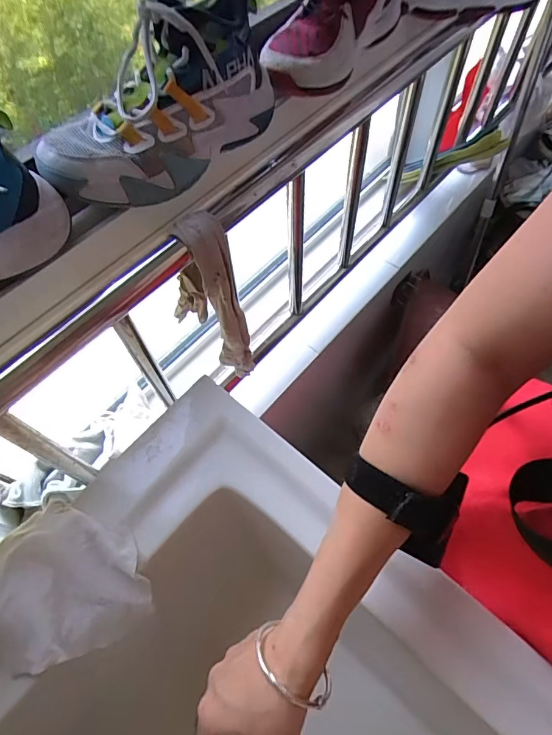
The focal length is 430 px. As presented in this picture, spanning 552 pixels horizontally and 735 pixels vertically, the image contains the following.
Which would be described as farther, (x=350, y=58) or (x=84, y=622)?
(x=350, y=58)

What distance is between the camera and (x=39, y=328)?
39.7 centimetres

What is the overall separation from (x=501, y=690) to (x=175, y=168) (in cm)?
49.4

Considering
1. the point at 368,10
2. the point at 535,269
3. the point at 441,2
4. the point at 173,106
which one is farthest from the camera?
the point at 441,2

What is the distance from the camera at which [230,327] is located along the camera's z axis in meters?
0.516

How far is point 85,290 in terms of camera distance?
0.415 meters

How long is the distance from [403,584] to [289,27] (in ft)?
1.858

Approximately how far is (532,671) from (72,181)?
52.3 centimetres

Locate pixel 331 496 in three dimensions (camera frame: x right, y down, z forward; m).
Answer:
(0.048, 0.112, 0.391)

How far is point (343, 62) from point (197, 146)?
20.8 centimetres

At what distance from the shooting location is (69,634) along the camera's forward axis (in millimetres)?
352

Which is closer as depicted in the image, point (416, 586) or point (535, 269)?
point (535, 269)

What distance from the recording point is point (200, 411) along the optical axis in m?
0.434

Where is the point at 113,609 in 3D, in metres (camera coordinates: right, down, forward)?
(-0.133, 0.197, 0.362)

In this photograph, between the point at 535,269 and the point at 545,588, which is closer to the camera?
the point at 535,269

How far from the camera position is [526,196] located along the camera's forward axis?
105.0cm

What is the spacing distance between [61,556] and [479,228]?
1118 mm

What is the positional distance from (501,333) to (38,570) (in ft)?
1.266

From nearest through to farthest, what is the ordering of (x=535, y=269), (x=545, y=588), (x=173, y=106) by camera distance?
1. (x=535, y=269)
2. (x=545, y=588)
3. (x=173, y=106)

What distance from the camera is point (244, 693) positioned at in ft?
0.934

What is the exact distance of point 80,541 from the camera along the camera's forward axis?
0.368 meters

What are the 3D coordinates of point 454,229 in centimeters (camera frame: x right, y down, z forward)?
(41.5, -32.6, 100.1)

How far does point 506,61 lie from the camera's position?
84.7cm
